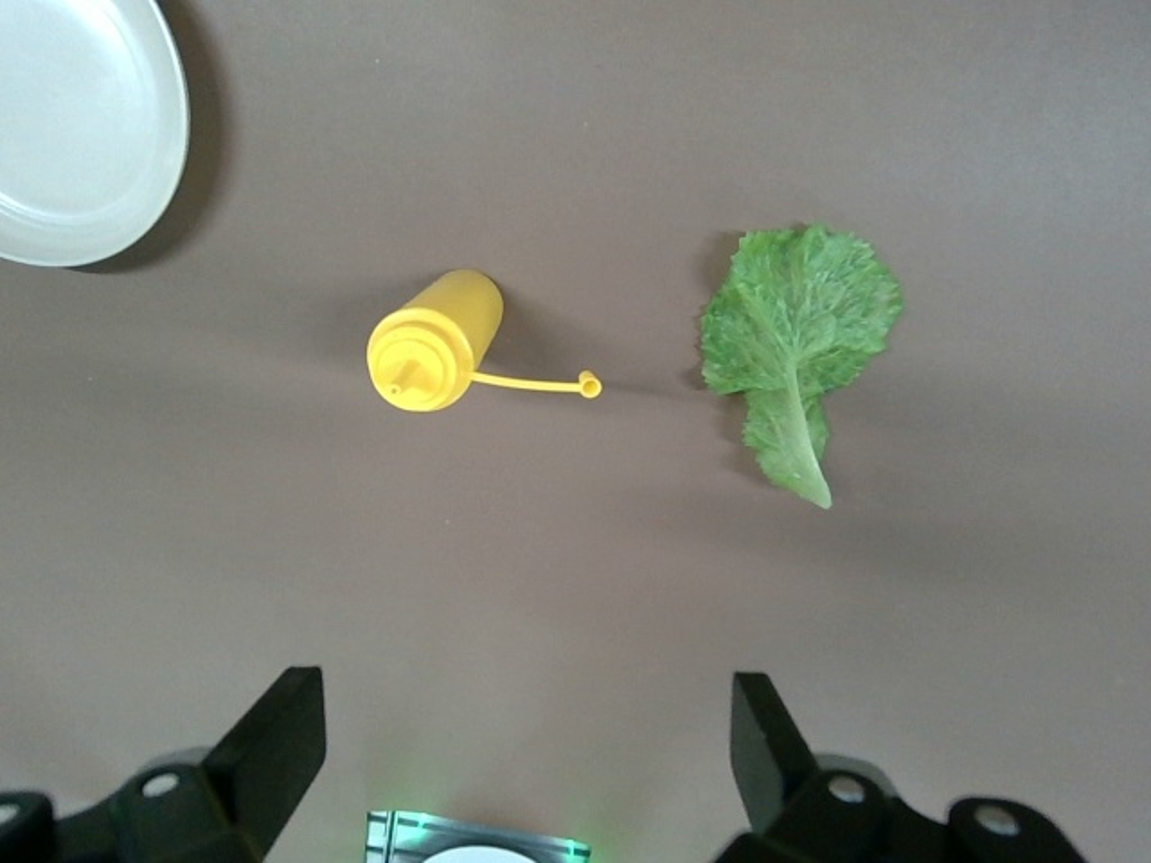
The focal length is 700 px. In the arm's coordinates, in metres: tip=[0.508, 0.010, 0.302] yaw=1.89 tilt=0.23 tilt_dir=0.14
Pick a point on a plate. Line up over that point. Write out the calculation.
Plate: pixel (94, 90)
Where the gripper would land: (578, 369)
Gap right in the picture: about -0.276 m
Gap up in the picture: about 0.168 m
Picture right, in the arm's axes = (cos(yaw), sin(yaw)) = (cos(1.89), sin(1.89)) = (-0.314, 0.949)
Picture up, in the arm's axes = (-sin(yaw), cos(yaw)) = (-0.949, -0.314)
Move = gap right * picture right + gap up * picture up = -0.276 * (-0.314, 0.949) + 0.168 * (-0.949, -0.314) = (-0.073, -0.315) m
New position = tip + move = (0.508, 0.010) + (-0.073, -0.315) = (0.435, -0.305) m
Distance to move = sqrt((-0.073)^2 + (-0.315)^2) = 0.323 m
Lined up before the move (within 0.02 m)? 0.323 >= 0.02, so no
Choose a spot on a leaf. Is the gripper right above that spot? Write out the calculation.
Leaf: pixel (804, 310)
Where the gripper would land: (578, 369)
Gap right in the picture: about 0.137 m
Gap up in the picture: about 0.041 m
Picture right, in the arm's axes = (cos(yaw), sin(yaw)) = (cos(1.89), sin(1.89)) = (-0.314, 0.949)
Picture up, in the arm's axes = (-sin(yaw), cos(yaw)) = (-0.949, -0.314)
Move = gap right * picture right + gap up * picture up = 0.137 * (-0.314, 0.949) + 0.041 * (-0.949, -0.314) = (-0.082, 0.117) m
New position = tip + move = (0.508, 0.010) + (-0.082, 0.117) = (0.426, 0.127) m
Distance to move = sqrt((-0.082)^2 + 0.117^2) = 0.143 m
Lined up (within 0.02 m)? 0.143 >= 0.02, so no
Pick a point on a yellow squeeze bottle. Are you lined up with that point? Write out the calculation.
Yellow squeeze bottle: pixel (428, 346)
Where the gripper would land: (578, 369)
Gap right in the picture: about -0.058 m
Gap up in the picture: about 0.048 m
Picture right, in the arm's axes = (cos(yaw), sin(yaw)) = (cos(1.89), sin(1.89)) = (-0.314, 0.949)
Picture up, in the arm's axes = (-sin(yaw), cos(yaw)) = (-0.949, -0.314)
Move = gap right * picture right + gap up * picture up = -0.058 * (-0.314, 0.949) + 0.048 * (-0.949, -0.314) = (-0.027, -0.070) m
New position = tip + move = (0.508, 0.010) + (-0.027, -0.070) = (0.481, -0.060) m
Distance to move = sqrt((-0.027)^2 + (-0.070)^2) = 0.075 m
Lined up (within 0.02 m)? 0.075 >= 0.02, so no
